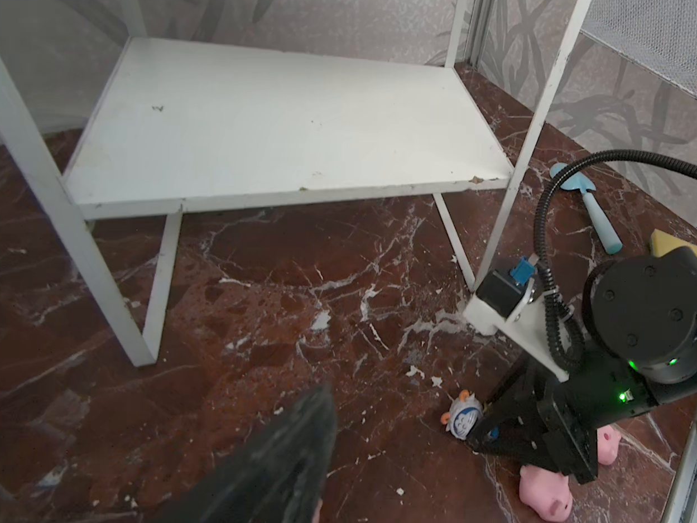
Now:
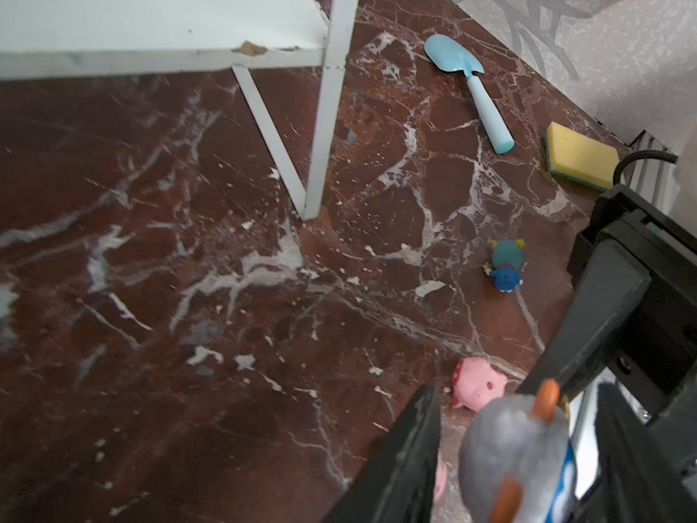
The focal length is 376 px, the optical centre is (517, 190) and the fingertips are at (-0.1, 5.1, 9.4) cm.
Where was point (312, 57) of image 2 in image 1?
[502, 183]
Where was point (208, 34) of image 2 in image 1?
[457, 173]
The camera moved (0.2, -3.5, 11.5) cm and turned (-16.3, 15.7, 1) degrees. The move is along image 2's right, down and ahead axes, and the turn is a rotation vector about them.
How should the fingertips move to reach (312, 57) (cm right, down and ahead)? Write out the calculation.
Match in image 1: (502, 183)
Lens distortion: small
With the camera's turn undone = (502, 183) rotated by (16.3, -15.7, -1) degrees = (390, 70)
Parallax in x = 390 − 312 = 78 px
Pixels from centre = 390 − 517 = -127 px
Depth = (focal length × move right − pixels from centre × move ahead) ÷ parallax = (376 × 0.2 − (-127) × 11.5) ÷ 78 = (75.2 − (-1460.5)) ÷ 78 = 1535.7 ÷ 78 = 19.7 cm
Right of the camera ≈ -10.8 cm
Down from the camera ≈ -6.6 cm
Offset = (right, down, depth) − fingertips = (-10.8, -6.6, 19.7) − (-0.1, 5.1, 9.4) = (-10.7, -11.7, 10.3) cm
Between the fingers? no
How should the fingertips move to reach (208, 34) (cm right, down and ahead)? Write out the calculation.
Match in image 1: (457, 173)
Lens distortion: small
With the camera's turn undone = (457, 173) rotated by (16.3, -15.7, -1) degrees = (334, 56)
Parallax in x = 334 − 208 = 126 px
Pixels from centre = 334 − 517 = -183 px
Depth = (focal length × move right − pixels from centre × move ahead) ÷ parallax = (376 × 0.2 − (-183) × 11.5) ÷ 126 = (75.2 − (-2104.5)) ÷ 126 = 2179.7 ÷ 126 = 17.3 cm
Right of the camera ≈ -14.2 cm
Down from the camera ≈ -6.7 cm
Offset = (right, down, depth) − fingertips = (-14.2, -6.7, 17.3) − (-0.1, 5.1, 9.4) = (-14.1, -11.8, 7.9) cm
Between the fingers? no
